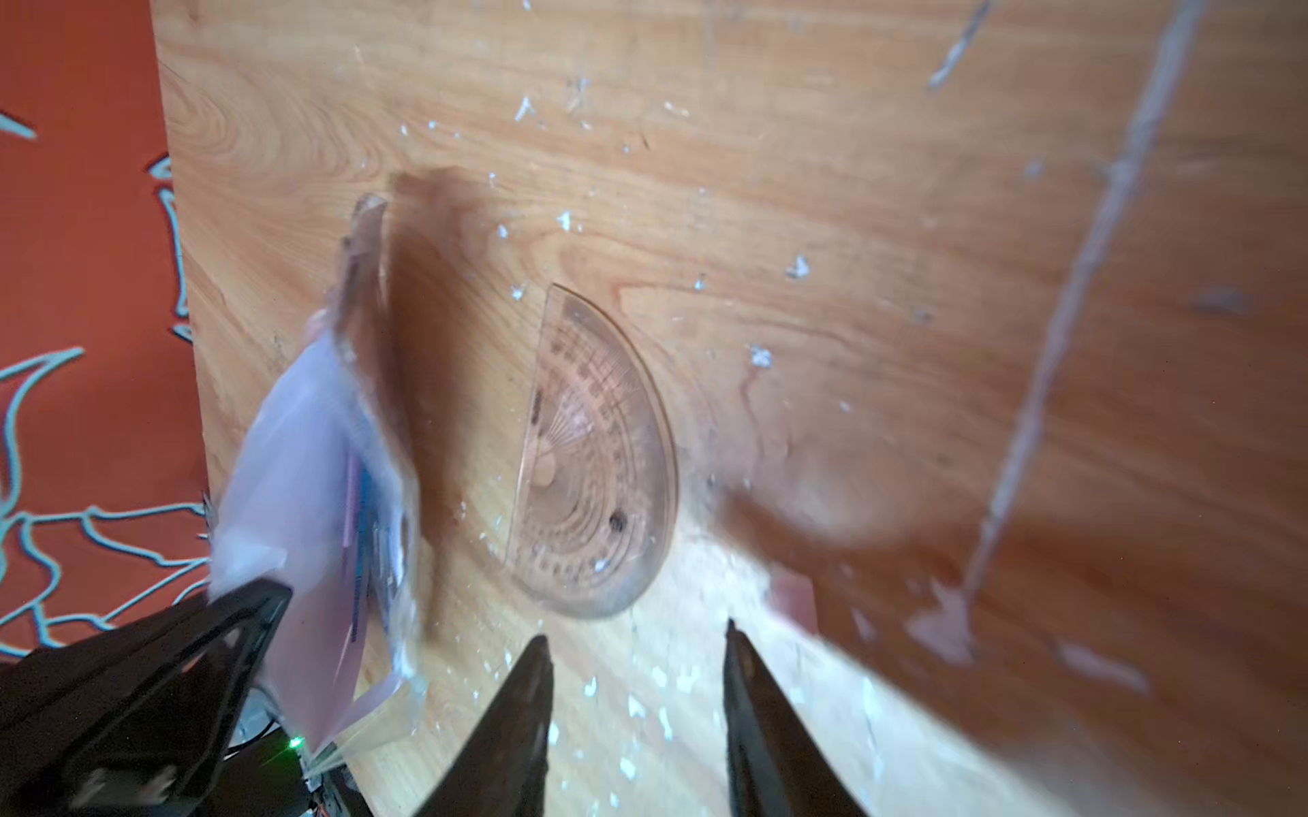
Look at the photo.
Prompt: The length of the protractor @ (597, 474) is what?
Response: 8.7 cm.

